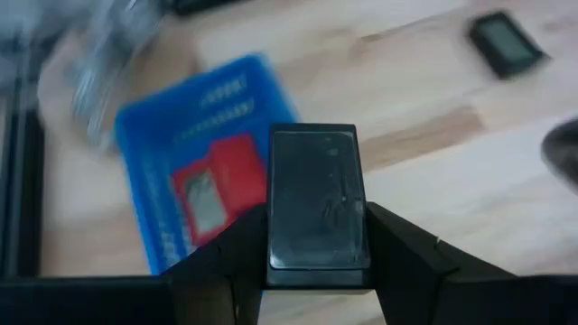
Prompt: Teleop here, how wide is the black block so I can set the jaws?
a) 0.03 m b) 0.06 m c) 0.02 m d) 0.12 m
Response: a

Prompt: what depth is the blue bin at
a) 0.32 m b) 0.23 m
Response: b

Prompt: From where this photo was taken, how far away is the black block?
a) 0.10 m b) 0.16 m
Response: a

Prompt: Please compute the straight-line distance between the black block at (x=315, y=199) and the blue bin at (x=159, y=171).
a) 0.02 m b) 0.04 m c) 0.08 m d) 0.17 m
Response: d

